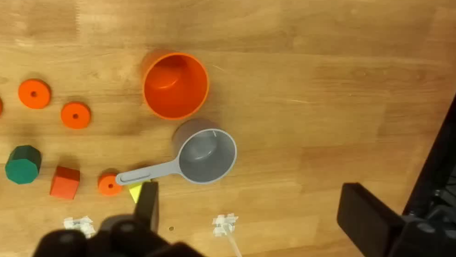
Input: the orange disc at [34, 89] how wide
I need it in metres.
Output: 0.037 m
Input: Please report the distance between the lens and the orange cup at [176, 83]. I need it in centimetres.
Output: 46.1 cm
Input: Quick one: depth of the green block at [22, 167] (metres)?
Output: 0.422 m
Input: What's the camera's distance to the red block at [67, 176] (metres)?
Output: 0.461 m
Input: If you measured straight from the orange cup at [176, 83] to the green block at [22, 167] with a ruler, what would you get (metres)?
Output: 0.224 m
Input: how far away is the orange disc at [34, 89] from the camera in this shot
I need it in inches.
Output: 16.2 in
